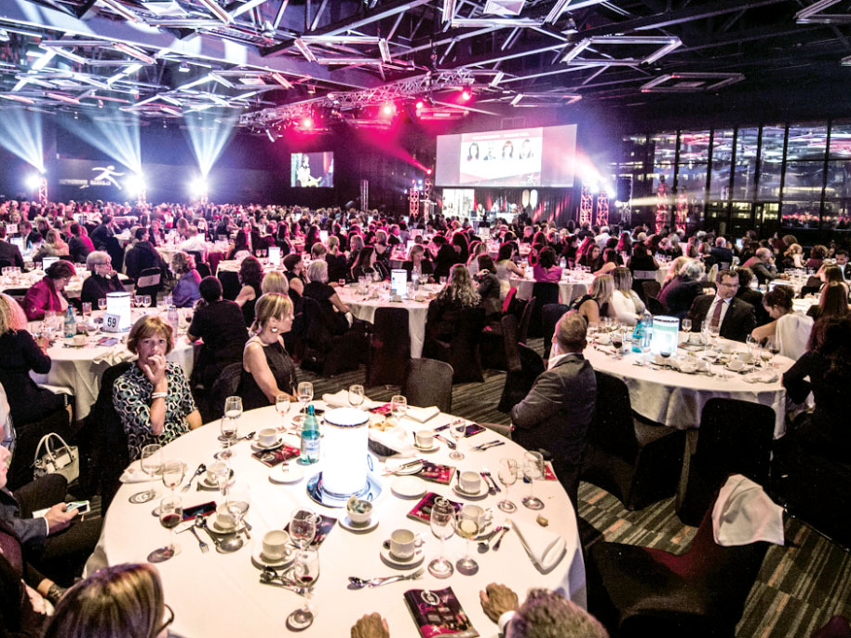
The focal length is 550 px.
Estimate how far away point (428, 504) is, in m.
2.245
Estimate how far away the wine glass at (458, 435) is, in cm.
299.3
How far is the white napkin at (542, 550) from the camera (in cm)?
198.0
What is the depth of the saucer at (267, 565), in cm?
189.9
